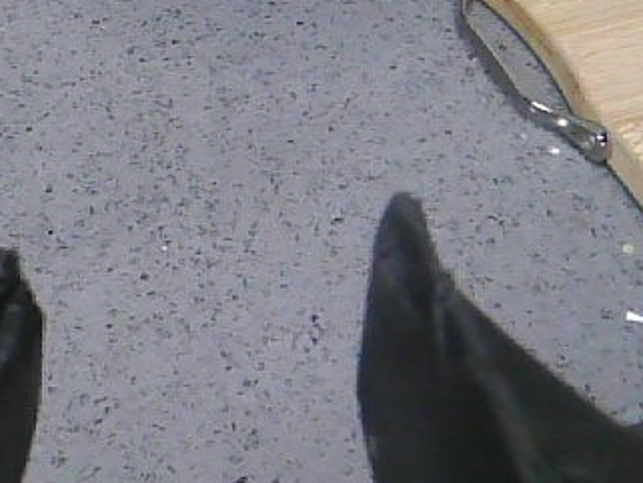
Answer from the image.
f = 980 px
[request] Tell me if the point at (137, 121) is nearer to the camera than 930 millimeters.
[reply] Yep.
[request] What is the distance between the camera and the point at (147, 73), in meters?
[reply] Around 0.400 meters.
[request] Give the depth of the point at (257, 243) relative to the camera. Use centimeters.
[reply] Around 35.2 centimeters.
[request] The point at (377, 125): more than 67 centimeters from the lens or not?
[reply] Nope.
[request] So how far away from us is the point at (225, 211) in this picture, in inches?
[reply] Around 14.2 inches.
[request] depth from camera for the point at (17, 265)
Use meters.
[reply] Around 0.107 meters.
